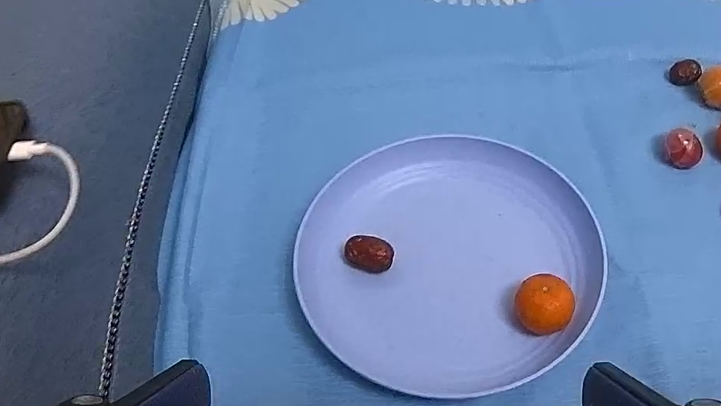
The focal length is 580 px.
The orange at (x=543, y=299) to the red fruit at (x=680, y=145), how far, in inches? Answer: 7.2 inches
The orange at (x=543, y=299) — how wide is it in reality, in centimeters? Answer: 3.7 centimeters
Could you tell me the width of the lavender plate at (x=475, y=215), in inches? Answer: 7.8 inches
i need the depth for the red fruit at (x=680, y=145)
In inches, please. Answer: 15.8 inches
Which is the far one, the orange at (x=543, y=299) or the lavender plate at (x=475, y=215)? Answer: the lavender plate
